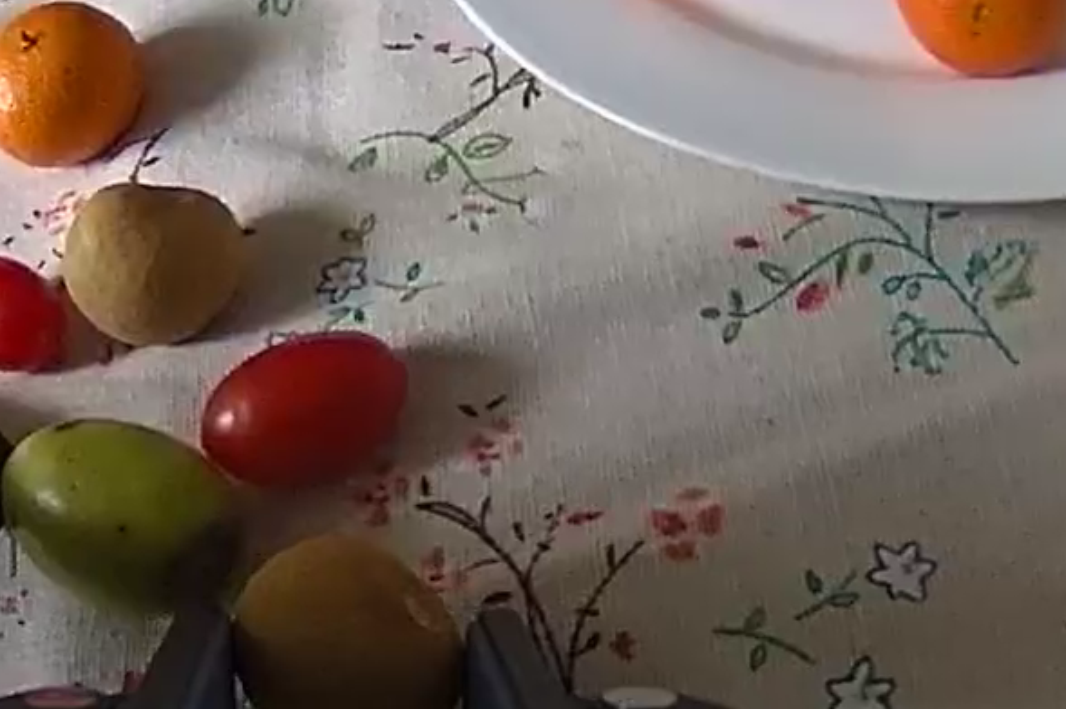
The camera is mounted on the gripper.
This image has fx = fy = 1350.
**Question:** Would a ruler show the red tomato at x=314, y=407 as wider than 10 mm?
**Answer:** Yes.

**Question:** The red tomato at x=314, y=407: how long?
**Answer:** About 30 mm, I think.

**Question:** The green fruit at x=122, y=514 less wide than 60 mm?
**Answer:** Yes.

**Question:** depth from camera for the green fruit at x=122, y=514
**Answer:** Close to 182 mm.

